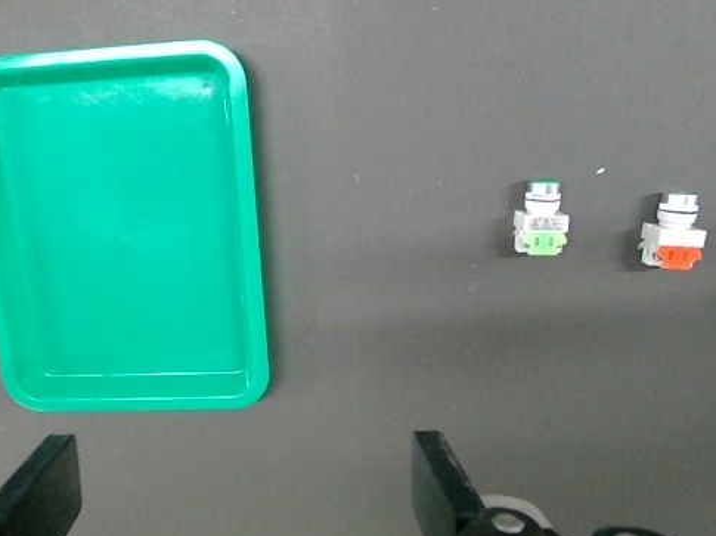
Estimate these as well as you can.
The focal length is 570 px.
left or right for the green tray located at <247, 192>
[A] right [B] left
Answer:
[B] left
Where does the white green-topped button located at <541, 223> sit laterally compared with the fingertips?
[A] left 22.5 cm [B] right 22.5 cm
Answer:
[B] right 22.5 cm
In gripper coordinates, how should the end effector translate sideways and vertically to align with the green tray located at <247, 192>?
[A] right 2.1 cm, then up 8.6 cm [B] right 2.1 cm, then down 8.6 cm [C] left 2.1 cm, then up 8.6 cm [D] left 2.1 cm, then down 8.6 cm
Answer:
[C] left 2.1 cm, then up 8.6 cm
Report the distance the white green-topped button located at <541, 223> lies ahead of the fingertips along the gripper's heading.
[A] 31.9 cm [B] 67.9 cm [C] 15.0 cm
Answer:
[A] 31.9 cm
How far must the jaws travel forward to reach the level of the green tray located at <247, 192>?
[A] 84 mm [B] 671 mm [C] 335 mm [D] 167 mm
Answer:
[C] 335 mm
